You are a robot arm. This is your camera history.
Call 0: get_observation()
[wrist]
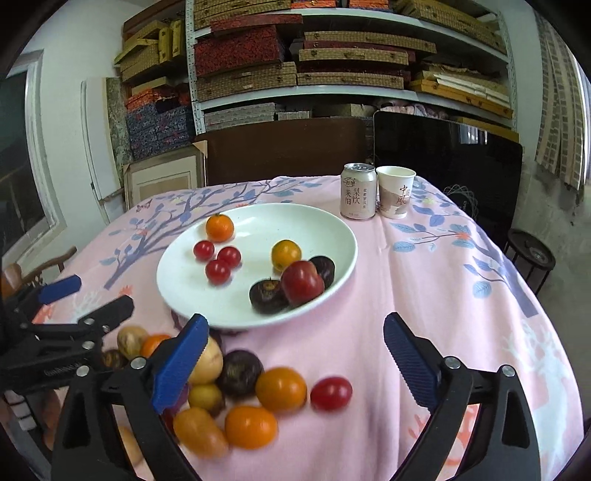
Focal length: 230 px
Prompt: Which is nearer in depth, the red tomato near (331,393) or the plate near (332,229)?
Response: red tomato

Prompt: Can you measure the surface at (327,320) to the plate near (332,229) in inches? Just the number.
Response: 6

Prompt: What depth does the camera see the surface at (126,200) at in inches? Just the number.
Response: 46

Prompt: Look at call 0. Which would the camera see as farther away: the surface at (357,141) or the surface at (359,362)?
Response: surface at (357,141)

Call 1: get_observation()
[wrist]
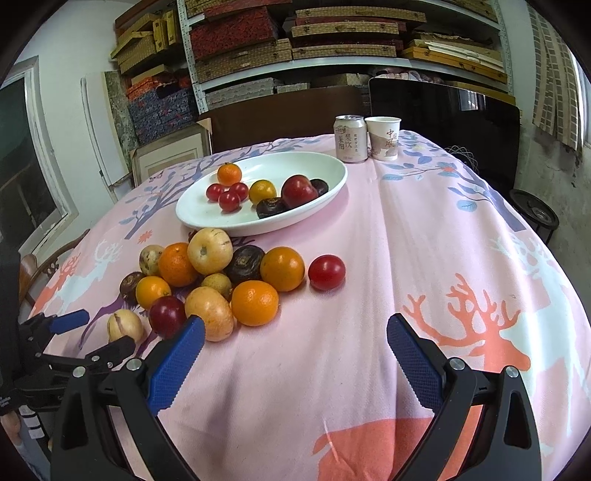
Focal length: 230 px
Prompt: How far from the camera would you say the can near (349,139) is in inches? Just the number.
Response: 15

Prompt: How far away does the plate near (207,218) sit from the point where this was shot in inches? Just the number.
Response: 12

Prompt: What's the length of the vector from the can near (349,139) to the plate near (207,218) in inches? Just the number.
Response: 11

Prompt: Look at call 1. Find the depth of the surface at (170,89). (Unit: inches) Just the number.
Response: 43

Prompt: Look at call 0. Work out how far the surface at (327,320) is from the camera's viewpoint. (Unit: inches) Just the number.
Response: 9

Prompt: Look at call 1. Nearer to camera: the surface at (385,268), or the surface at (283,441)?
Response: surface at (283,441)

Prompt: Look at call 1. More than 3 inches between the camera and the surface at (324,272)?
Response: yes

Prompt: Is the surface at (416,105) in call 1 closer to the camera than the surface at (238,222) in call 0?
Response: no

